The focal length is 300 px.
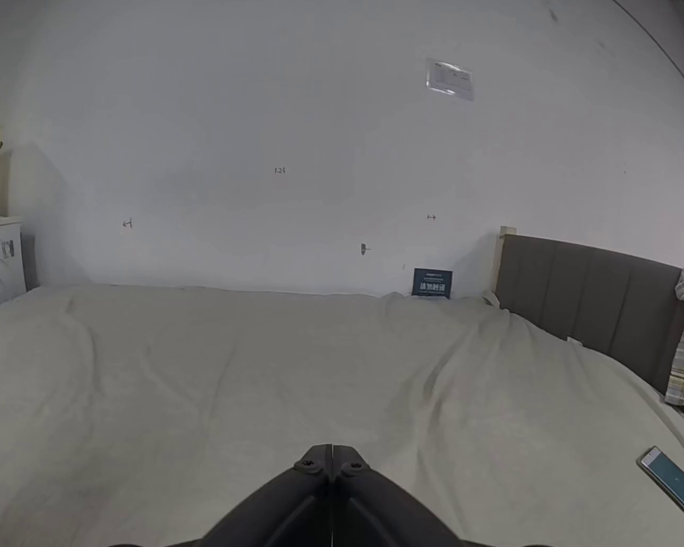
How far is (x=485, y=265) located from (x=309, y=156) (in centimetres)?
86.6

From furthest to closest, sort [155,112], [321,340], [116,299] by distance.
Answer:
1. [155,112]
2. [116,299]
3. [321,340]

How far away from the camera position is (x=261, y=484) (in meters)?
0.252

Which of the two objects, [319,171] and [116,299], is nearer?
[116,299]

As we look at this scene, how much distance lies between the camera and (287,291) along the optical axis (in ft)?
3.806

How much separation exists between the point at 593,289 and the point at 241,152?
1.244 metres

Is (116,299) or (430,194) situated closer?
(116,299)

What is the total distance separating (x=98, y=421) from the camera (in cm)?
28.3

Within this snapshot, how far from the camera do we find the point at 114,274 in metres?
1.056

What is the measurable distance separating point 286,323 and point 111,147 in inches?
43.63

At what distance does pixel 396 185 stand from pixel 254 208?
1.802 ft

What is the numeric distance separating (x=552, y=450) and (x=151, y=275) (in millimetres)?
1360

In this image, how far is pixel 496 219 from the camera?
3.980 ft

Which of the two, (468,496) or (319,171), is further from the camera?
(319,171)

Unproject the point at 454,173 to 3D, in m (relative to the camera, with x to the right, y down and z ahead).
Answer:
(0.464, -0.424, 1.163)

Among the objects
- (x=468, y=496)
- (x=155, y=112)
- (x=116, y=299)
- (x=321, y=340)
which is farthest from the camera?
(x=155, y=112)

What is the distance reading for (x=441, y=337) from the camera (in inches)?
27.77

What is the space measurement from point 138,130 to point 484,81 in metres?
1.490

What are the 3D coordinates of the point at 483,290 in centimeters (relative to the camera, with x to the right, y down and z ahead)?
(63.2, 6.2, 124.5)

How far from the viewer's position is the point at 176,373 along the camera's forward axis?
43.9cm

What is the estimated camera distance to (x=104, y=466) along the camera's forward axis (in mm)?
217

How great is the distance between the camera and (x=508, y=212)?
121.4 cm

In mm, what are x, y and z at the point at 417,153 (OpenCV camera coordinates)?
(303, -489, 1133)
